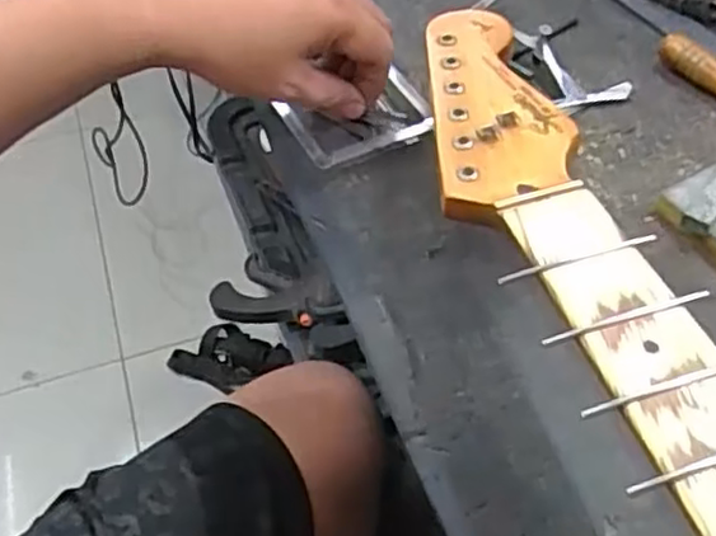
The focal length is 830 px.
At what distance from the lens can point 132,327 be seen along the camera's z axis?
4.877 feet

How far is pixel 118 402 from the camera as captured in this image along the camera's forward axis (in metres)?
1.307

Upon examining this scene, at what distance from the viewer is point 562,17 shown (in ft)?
1.918

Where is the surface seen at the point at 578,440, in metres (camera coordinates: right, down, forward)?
(0.098, 0.076, 0.371)

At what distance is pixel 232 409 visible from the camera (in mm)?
636

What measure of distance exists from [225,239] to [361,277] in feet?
3.477

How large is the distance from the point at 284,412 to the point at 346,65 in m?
0.270

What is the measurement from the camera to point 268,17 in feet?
1.456

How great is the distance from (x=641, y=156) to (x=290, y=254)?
525mm

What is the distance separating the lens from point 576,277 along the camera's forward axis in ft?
1.071

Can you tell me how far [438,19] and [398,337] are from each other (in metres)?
0.196

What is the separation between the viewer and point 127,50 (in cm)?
43.7

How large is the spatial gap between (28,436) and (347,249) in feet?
3.343

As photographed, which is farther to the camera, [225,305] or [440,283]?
[225,305]

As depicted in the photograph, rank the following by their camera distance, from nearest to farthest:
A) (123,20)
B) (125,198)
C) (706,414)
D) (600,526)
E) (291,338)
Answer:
(706,414)
(600,526)
(123,20)
(291,338)
(125,198)

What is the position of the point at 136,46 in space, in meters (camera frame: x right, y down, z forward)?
(-0.118, -0.119, 0.439)

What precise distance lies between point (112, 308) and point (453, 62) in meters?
1.170

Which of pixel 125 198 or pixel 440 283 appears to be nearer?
pixel 440 283

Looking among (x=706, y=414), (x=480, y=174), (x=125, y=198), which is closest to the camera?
(x=706, y=414)

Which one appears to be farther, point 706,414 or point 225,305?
point 225,305

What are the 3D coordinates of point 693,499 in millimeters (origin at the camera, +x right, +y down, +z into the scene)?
(106, 73, 264)

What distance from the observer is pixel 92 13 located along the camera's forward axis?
432mm

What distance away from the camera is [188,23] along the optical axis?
17.37 inches
